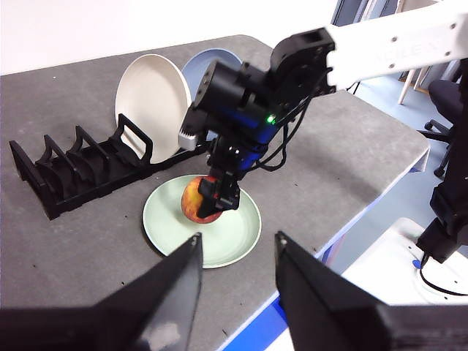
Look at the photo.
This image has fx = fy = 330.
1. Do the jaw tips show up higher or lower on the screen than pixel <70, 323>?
In the photo, the jaw tips appear higher than pixel <70, 323>.
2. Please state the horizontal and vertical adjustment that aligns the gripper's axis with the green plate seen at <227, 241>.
The sideways and vertical offset from the gripper's axis to the green plate seen at <227, 241> is 2.2 centimetres left and 22.6 centimetres down.
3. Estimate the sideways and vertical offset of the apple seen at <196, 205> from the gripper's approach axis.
In the gripper frame, pointing the fingers straight at the apple seen at <196, 205> calls for a shift of 6.7 centimetres left and 15.0 centimetres down.
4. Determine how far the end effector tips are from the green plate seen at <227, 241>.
I estimate 43.9 centimetres.
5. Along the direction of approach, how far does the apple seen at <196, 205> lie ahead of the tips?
Approximately 35.8 centimetres.
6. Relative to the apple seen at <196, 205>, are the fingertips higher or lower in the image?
In the image, the fingertips appear lower than the apple seen at <196, 205>.
